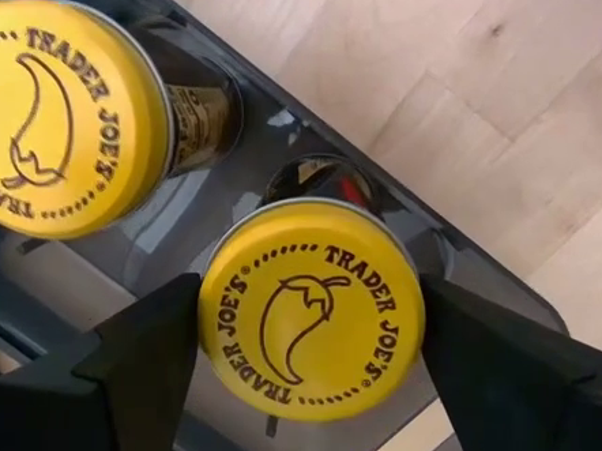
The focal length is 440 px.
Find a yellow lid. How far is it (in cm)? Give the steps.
Position in the image: (312, 299)
Edge pixels: (199, 309), (422, 309)
Apparent span = 422 − 199 = 223 px
Actual span ≈ 4.6 cm
Depth = focal length × actual span ÷ apparent span = 440 × 4.6 ÷ 223 = 9.1 cm
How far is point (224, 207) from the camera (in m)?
0.205
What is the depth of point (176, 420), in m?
0.087
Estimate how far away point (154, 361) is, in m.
0.073
